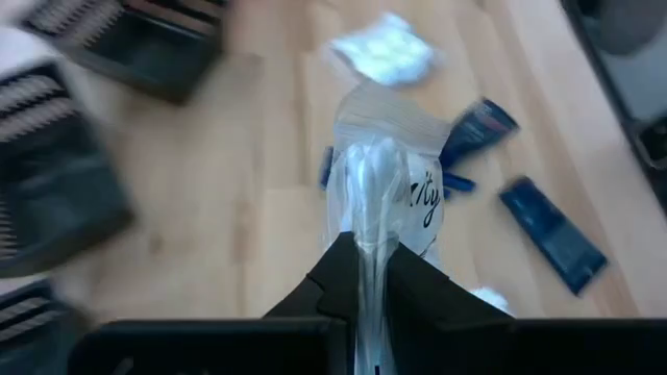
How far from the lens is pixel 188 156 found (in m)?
0.304

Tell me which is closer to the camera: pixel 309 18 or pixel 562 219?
pixel 562 219

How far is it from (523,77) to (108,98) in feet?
1.395

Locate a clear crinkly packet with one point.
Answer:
(388, 156)

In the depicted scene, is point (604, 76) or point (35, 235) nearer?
point (35, 235)

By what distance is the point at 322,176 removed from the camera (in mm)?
300

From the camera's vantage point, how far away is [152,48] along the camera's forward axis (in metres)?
0.349

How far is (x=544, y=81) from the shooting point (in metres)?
0.359

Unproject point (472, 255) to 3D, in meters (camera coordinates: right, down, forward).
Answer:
(0.113, 0.054, 0.280)

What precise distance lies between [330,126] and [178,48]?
184mm

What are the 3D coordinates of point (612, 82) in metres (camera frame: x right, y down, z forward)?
(0.301, -0.118, 0.364)

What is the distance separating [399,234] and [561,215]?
0.776ft

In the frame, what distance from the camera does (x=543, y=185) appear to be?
1.016 feet

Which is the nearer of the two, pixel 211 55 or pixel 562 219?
pixel 562 219

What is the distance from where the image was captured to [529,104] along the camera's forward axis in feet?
1.135

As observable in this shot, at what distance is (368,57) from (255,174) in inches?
6.51

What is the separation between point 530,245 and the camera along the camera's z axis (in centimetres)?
28.6

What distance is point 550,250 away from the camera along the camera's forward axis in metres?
0.271
